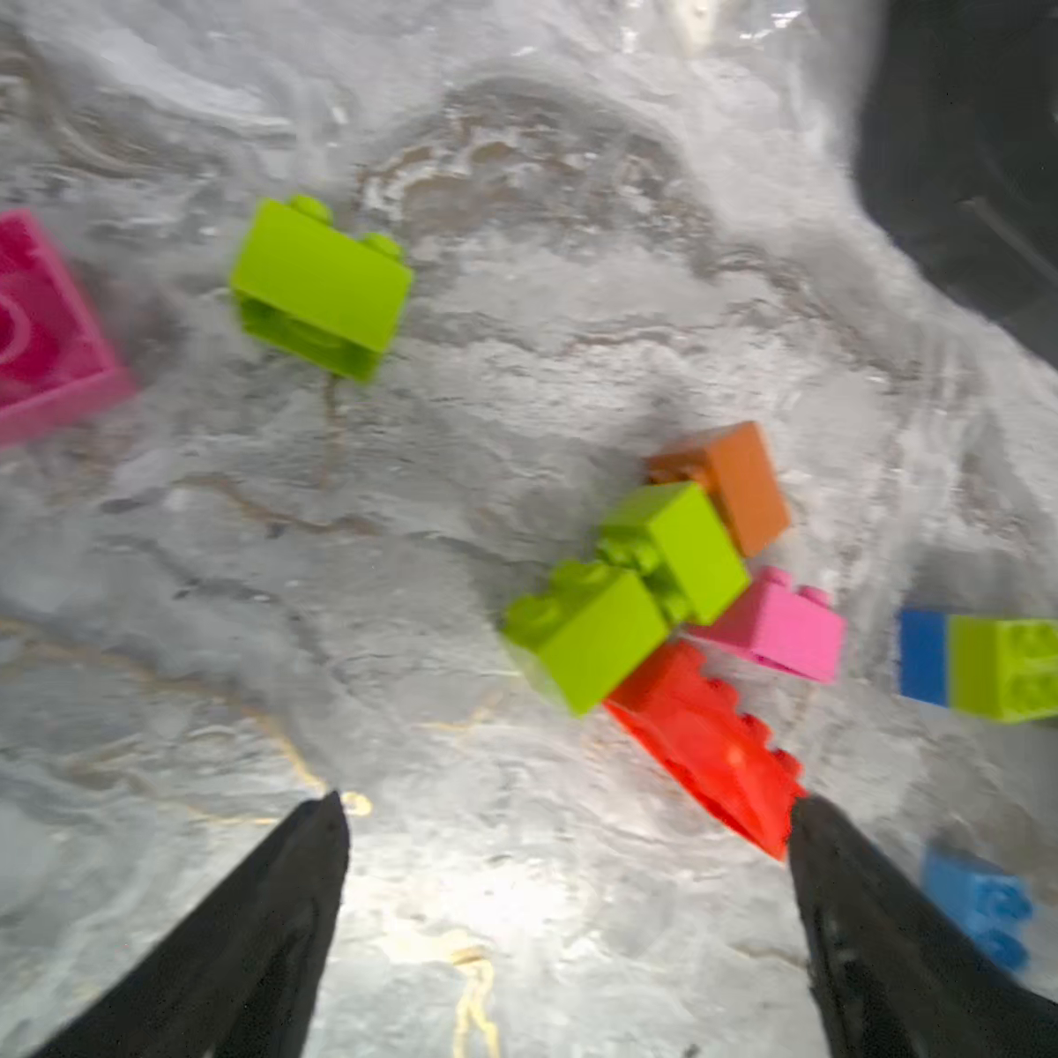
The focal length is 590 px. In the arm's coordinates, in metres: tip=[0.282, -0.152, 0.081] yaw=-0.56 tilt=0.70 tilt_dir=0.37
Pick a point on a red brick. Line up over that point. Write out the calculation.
Red brick: pixel (704, 742)
Spot straight below the gripper: (449, 721)
Offset right in the image ~ 0.058 m
Offset up in the image ~ -0.005 m
Image right, in the arm's axes = (cos(yaw), sin(yaw)) = (cos(-0.56), sin(-0.56)) = (0.847, -0.531)
Image up, in the arm's axes = (-sin(yaw), cos(yaw)) = (0.531, 0.847)
Move = offset right * image right + offset up * image up = 0.058 * (0.847, -0.531) + (-0.005) * (0.531, 0.847) = (0.046, -0.035) m
New position = tip + move = (0.282, -0.152) + (0.046, -0.035) = (0.328, -0.187) m
Length of the move = sqrt(0.046**2 + (-0.035)**2) = 0.058 m
Lined up already (within 0.02 m)? 0.058 >= 0.02, so no
